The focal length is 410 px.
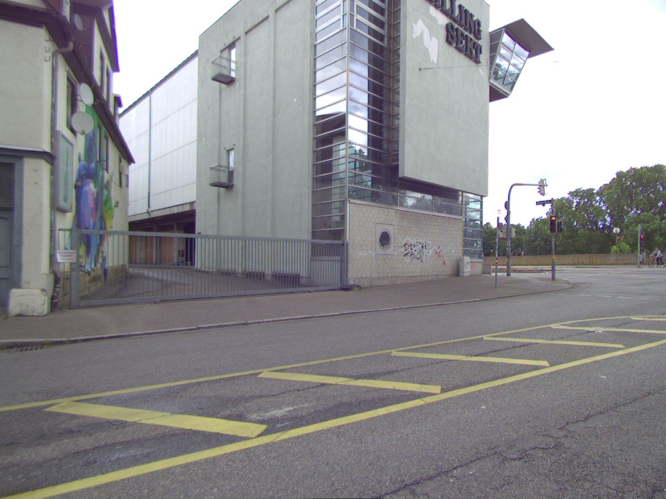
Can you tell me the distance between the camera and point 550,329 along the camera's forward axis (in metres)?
7.48

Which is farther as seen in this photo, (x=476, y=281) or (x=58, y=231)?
(x=476, y=281)

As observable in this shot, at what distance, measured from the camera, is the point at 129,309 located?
1032cm

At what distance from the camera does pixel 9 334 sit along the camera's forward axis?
748 cm

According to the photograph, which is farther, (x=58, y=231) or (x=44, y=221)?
(x=58, y=231)

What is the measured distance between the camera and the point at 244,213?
921 inches

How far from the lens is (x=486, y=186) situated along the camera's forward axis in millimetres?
23886

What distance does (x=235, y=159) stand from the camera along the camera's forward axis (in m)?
24.3

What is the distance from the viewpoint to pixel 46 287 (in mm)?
10023

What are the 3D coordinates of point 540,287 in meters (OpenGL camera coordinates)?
(8.40, -1.48, -16.27)

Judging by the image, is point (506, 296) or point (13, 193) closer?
point (13, 193)

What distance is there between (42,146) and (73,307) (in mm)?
3797

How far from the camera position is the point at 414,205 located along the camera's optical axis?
20876 millimetres

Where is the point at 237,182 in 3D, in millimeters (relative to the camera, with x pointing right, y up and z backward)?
(-5460, 3716, -23831)

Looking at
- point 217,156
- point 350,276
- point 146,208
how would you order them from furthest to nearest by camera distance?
point 146,208 → point 217,156 → point 350,276

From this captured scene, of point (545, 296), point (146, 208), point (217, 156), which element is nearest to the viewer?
point (545, 296)

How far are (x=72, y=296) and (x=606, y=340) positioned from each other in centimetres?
1192

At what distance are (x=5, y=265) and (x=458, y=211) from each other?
69.0 ft

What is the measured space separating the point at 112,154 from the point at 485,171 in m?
20.0

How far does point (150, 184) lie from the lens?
38.5 m

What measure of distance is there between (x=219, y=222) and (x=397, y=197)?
1165cm

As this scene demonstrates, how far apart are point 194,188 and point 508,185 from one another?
20.7 metres

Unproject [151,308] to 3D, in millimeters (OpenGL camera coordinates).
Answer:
(-4558, -1431, -10501)
